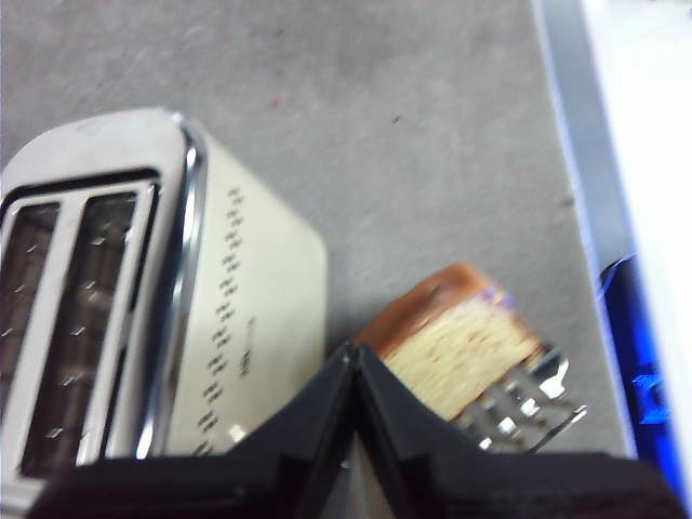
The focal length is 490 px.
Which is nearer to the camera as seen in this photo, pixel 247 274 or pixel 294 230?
pixel 247 274

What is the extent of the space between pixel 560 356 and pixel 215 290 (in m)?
0.22

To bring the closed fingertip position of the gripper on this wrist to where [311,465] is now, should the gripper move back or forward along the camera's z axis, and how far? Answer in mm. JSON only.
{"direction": "back", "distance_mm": 49}

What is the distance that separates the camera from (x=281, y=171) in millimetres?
455

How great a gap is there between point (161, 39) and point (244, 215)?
420mm

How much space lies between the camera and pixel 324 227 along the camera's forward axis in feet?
1.37

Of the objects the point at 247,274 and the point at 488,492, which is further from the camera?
the point at 247,274

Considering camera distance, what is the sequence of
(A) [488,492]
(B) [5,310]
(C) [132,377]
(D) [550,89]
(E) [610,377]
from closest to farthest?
(A) [488,492]
(C) [132,377]
(B) [5,310]
(E) [610,377]
(D) [550,89]

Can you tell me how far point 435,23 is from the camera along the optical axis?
0.45 m

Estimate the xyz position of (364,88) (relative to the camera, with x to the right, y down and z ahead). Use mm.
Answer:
(10, -159, 454)

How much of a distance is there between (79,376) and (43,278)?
0.173ft

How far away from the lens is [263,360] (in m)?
0.28

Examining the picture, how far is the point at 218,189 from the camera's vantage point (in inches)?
10.06

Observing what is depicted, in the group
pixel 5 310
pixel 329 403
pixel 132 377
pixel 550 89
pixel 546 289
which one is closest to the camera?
pixel 329 403

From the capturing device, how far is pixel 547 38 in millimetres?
407

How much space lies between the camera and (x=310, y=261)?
13.95 inches

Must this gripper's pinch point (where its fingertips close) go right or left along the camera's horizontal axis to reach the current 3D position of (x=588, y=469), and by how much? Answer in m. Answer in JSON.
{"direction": "right", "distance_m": 0.025}

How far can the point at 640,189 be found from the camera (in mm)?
347

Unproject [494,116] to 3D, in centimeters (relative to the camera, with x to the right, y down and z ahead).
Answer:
(11.3, -11.6, 39.6)

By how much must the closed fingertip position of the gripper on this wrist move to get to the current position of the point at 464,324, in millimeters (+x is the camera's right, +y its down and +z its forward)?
(52, 2, 115)

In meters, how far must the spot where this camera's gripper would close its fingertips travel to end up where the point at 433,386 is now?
0.16

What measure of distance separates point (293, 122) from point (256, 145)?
4.2 centimetres

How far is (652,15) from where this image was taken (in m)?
0.38

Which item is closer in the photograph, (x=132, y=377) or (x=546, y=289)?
(x=132, y=377)

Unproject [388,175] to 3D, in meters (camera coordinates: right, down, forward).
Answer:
(0.029, -0.071, 0.413)

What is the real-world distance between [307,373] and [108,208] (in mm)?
159
